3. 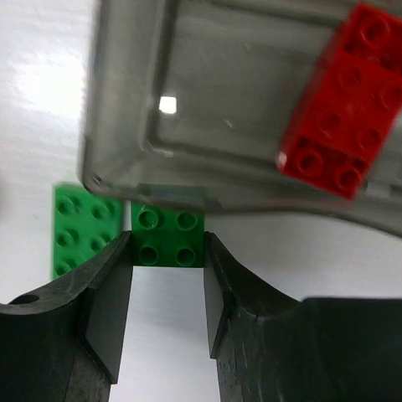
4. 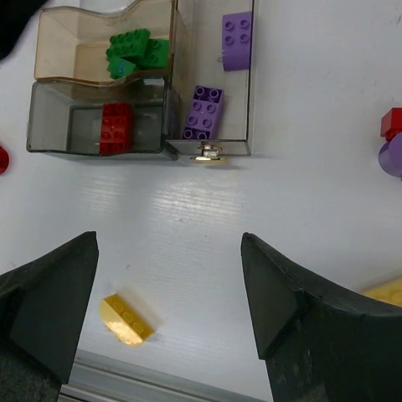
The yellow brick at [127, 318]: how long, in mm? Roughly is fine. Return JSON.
{"value_mm": 62}
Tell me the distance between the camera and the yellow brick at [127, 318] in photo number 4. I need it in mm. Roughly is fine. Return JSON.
{"value_mm": 356}
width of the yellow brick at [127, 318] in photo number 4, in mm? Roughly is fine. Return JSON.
{"value_mm": 32}
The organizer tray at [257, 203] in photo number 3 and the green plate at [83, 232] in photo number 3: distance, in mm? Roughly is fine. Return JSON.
{"value_mm": 82}
